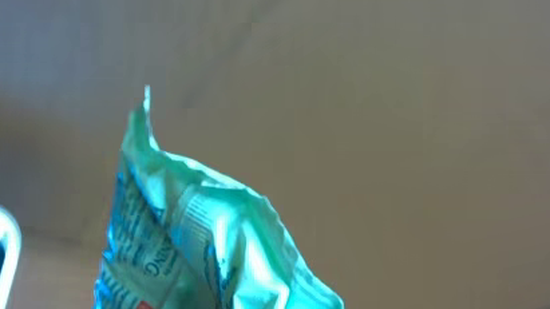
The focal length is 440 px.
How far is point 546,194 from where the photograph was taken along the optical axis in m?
0.43

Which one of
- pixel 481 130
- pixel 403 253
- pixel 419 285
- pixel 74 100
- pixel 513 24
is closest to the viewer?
pixel 74 100

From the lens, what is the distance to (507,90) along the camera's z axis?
0.33 m

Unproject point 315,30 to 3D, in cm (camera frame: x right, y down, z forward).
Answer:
(2.4, -7.4, 26.7)

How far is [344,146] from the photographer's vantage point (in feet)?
1.12

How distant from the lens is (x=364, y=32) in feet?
0.90

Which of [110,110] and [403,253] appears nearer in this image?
[110,110]

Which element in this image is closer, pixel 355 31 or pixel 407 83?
pixel 355 31

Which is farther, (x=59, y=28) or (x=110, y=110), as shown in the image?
(x=110, y=110)

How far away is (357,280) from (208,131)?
0.28m

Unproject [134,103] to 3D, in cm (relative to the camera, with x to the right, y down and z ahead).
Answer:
(-9.1, -3.3, 27.8)

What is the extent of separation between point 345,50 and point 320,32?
0.02 metres

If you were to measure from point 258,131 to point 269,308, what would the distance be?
23.5 cm

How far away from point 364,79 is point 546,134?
0.18 metres

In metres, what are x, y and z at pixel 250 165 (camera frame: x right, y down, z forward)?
(-0.019, 0.009, 0.337)

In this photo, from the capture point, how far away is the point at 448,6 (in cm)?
27.3

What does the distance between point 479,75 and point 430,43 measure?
0.05 metres

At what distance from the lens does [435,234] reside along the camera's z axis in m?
0.45

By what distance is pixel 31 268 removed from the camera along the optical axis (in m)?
0.32

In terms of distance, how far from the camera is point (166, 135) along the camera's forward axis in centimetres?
30.1

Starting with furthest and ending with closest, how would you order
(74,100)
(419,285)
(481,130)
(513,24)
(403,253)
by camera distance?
(419,285)
(403,253)
(481,130)
(513,24)
(74,100)

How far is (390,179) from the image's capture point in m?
0.38

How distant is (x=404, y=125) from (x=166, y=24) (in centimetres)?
19.0
